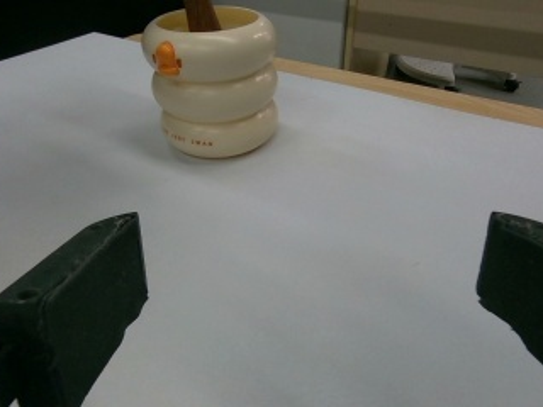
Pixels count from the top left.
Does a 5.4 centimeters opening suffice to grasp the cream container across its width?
no
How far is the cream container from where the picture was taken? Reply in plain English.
The z-distance from the camera to the cream container is 26.1 centimeters.
